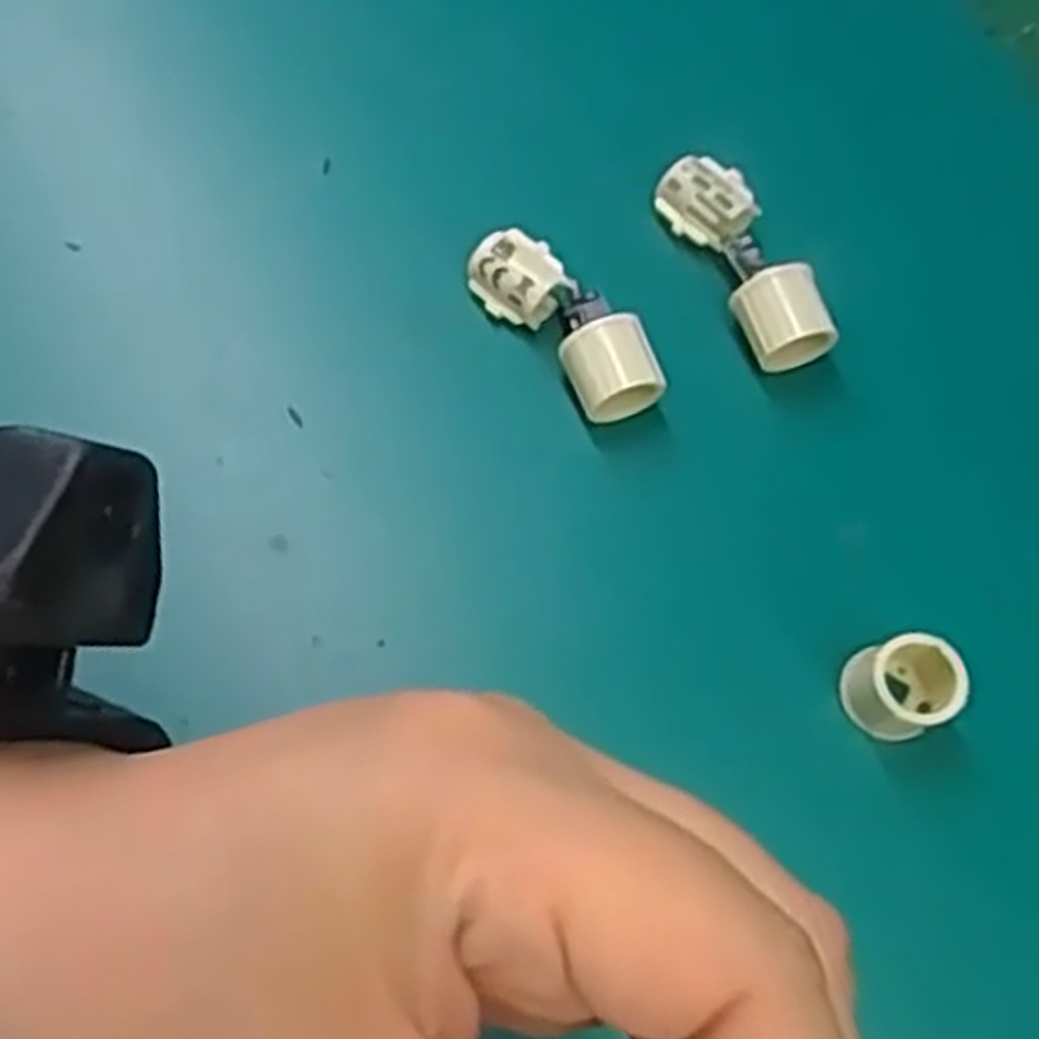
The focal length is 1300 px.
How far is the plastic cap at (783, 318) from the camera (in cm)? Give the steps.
Endpoints: (760, 267), (803, 367)
Actual size ≈ 2.6 cm
Size in pixels = sqrt((803 - 760)^2 + (367 - 267)^2) = 109 px
Distance = focal length * actual size / size in pixels = 1300 * 2.6 / 109 = 31.0 cm
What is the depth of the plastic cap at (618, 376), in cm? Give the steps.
Endpoints: (589, 318), (633, 418)
Actual size ≈ 2.5 cm
Size in pixels = sqrt((633 - 589)^2 + (418 - 318)^2) = 109 px
Distance = focal length * actual size / size in pixels = 1300 * 2.5 / 109 = 29.8 cm
